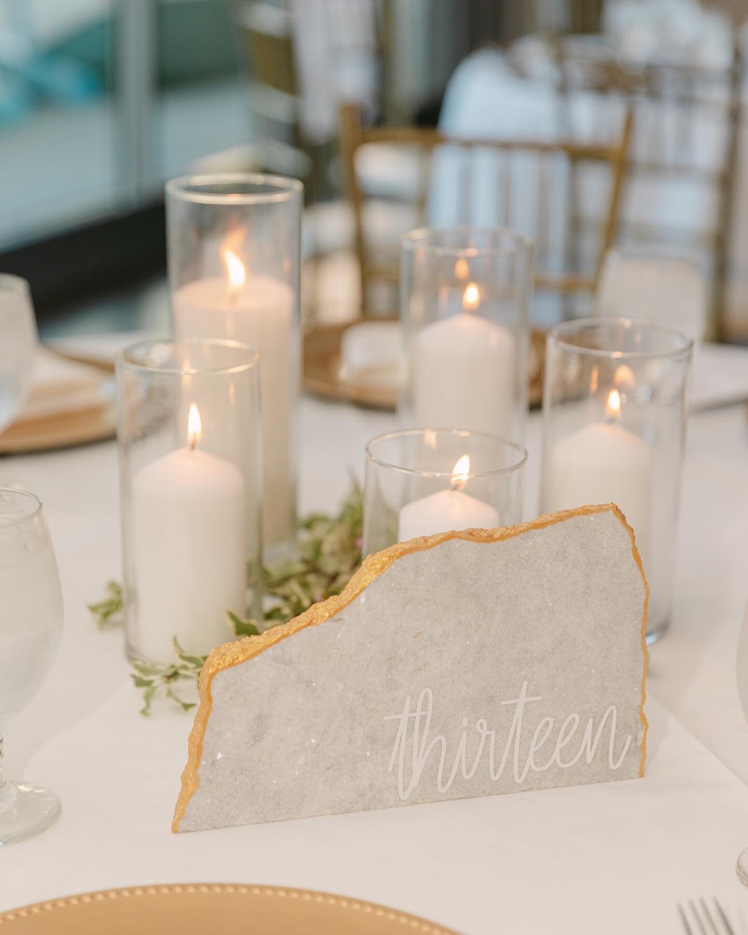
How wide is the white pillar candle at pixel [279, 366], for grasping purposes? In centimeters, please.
The white pillar candle at pixel [279, 366]: about 8 cm.

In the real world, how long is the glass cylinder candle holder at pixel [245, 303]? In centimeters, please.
Roughly 25 cm.

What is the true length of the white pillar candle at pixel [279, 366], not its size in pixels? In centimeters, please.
19 cm or so.

